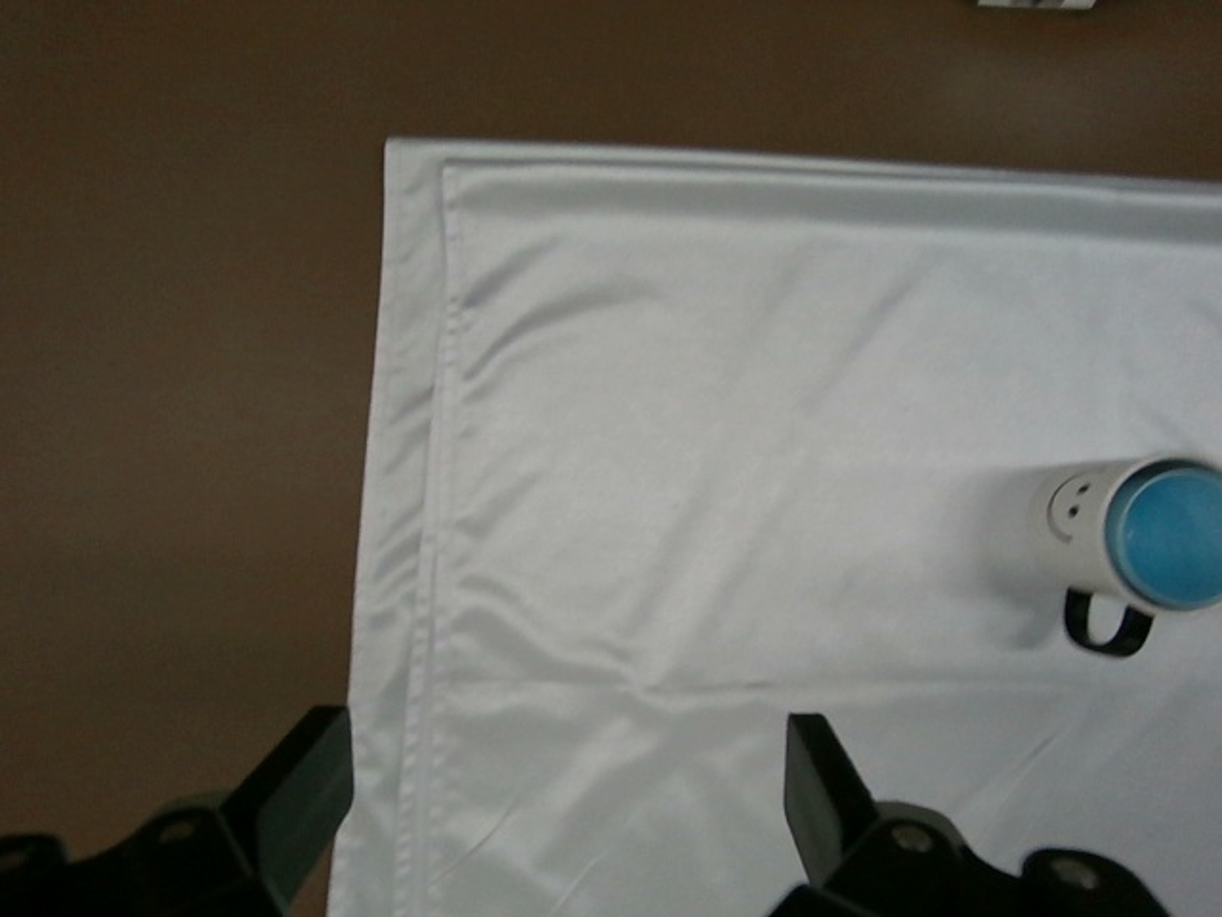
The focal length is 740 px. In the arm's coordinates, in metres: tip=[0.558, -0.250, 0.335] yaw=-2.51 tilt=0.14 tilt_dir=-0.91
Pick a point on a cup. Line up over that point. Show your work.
Cup: pixel (1121, 530)
Going straight down, the gripper lands at: (606, 586)
Gap right in the picture ≈ 0.292 m
Gap up in the picture ≈ 0.034 m
Picture right, in the arm's axes = (cos(yaw), sin(yaw)) = (cos(-2.51), sin(-2.51)) = (-0.807, -0.590)
Picture up, in the arm's axes = (-sin(yaw), cos(yaw)) = (0.590, -0.807)
Move = gap right * picture right + gap up * picture up = 0.292 * (-0.807, -0.590) + 0.034 * (0.590, -0.807) = (-0.216, -0.200) m
Target = tip + move = (0.558, -0.250) + (-0.216, -0.200) = (0.342, -0.450) m
Length of the move = sqrt((-0.216)^2 + (-0.200)^2) = 0.294 m
Lined up before the move (within 0.02 m)? 0.294 >= 0.02, so no
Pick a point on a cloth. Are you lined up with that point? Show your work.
Cloth: pixel (711, 405)
Going straight down, the gripper lands at: (606, 586)
Gap right in the picture ≈ 0.074 m
Gap up in the picture ≈ 0.122 m
Picture right, in the arm's axes = (cos(yaw), sin(yaw)) = (cos(-2.51), sin(-2.51)) = (-0.807, -0.590)
Picture up, in the arm's axes = (-sin(yaw), cos(yaw)) = (0.590, -0.807)
Move = gap right * picture right + gap up * picture up = 0.074 * (-0.807, -0.590) + 0.122 * (0.590, -0.807) = (0.012, -0.142) m
Target = tip + move = (0.558, -0.250) + (0.012, -0.142) = (0.570, -0.392) m
Length of the move = sqrt(0.012^2 + (-0.142)^2) = 0.143 m
Lined up (within 0.02 m)? 0.143 >= 0.02, so no
